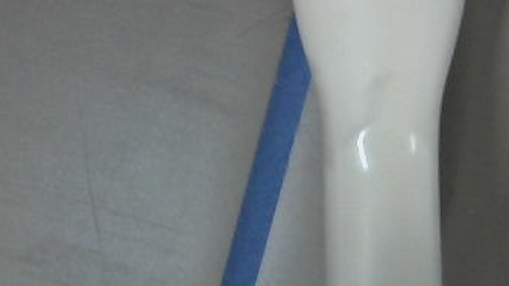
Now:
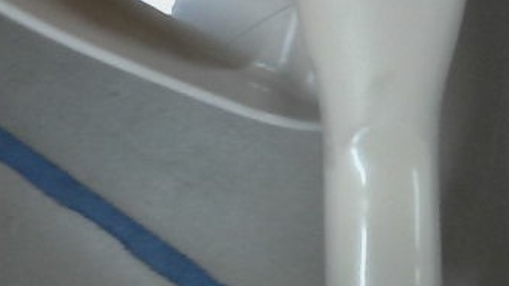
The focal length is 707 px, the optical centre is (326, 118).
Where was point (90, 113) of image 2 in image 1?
out of view
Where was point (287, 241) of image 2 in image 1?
out of view
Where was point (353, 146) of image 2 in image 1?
moved
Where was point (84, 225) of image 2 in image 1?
out of view
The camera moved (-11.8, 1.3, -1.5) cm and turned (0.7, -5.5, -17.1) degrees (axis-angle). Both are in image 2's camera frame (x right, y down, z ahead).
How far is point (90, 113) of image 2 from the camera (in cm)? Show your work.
In image 1: out of view, so can't triangulate
Depth ≈ 25.0 cm
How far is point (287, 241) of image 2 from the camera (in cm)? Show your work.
In image 1: out of view, so can't triangulate
Depth ≈ 24.0 cm
